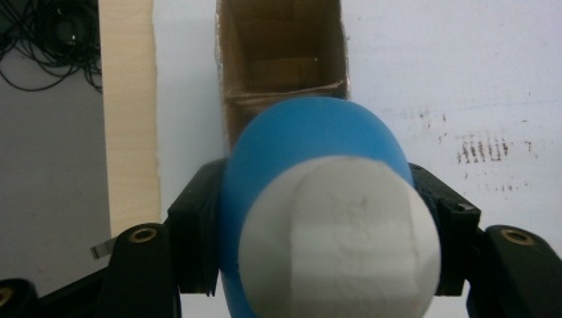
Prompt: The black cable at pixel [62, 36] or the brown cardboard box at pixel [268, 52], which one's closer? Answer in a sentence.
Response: The brown cardboard box sits closer.

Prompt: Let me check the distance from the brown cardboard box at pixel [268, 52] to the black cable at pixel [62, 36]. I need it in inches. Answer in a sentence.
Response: That's roughly 44.0 inches.

